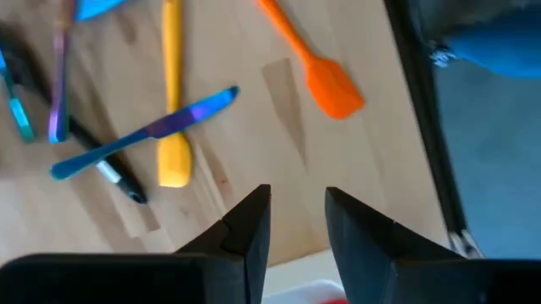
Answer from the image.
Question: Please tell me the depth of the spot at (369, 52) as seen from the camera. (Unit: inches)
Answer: 11 inches

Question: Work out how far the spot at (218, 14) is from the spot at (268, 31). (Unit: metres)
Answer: 0.05 metres

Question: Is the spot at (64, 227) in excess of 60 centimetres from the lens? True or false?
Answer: false

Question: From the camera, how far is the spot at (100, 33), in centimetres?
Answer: 30 centimetres

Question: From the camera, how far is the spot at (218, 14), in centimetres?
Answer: 28 centimetres

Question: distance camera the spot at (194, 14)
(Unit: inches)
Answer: 11 inches

